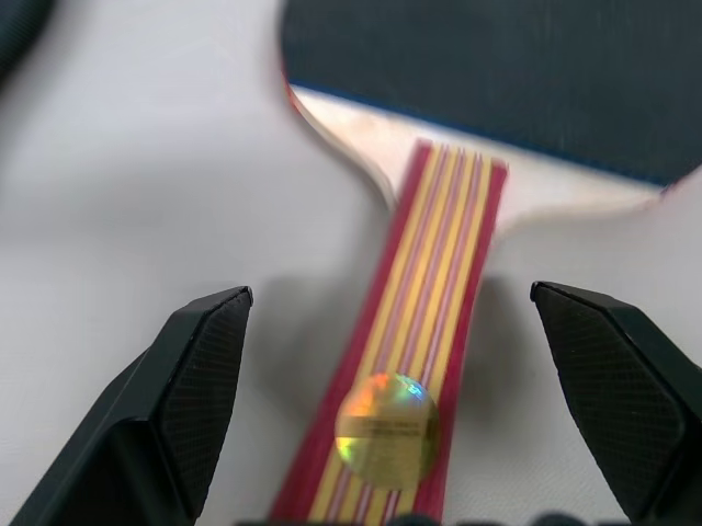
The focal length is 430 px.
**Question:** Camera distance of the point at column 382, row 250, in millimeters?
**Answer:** The point at column 382, row 250 sits about 117 mm away.

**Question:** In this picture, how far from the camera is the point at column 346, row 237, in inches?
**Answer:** Depth: 5 in.

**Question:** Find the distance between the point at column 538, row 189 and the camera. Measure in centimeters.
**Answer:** Close to 13 cm.

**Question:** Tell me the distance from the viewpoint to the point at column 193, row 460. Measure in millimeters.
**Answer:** Looks like 68 mm.

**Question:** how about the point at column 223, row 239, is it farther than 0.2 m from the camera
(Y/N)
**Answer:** N.

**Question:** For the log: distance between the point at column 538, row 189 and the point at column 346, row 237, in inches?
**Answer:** Best guess: 2 in.

